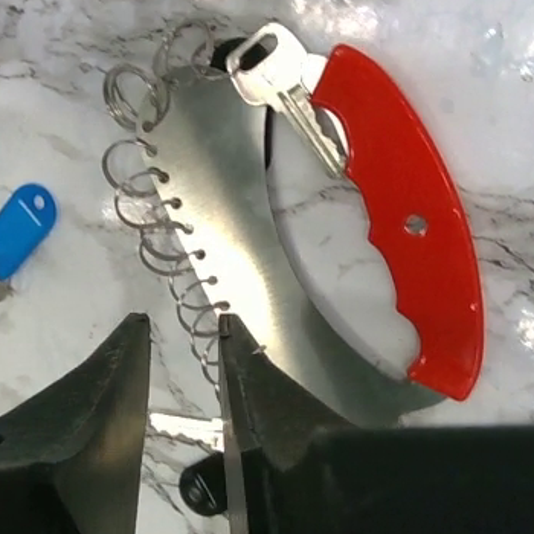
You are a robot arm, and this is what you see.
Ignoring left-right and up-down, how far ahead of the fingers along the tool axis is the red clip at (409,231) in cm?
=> That'd be 4.4 cm.
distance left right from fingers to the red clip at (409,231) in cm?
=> Something like 7.0 cm to the right.
